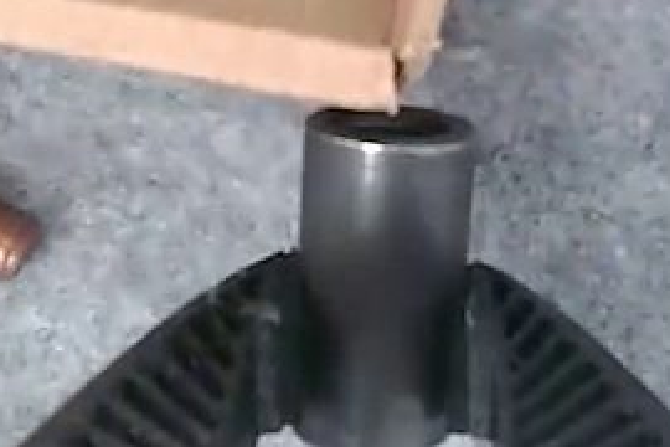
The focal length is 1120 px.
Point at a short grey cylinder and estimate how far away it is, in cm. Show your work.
Position in the image: (388, 180)
Opposite edges: (303, 279), (464, 286)
Span in the image = sqrt((464 - 303)^2 + (286 - 279)^2) = 161 px
Real span: about 1.7 cm
Distance from the camera = focal length * real span / span in the image = 1120 * 1.7 / 161 = 11.8 cm
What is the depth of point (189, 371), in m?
0.107
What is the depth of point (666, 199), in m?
0.159
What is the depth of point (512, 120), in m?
0.158
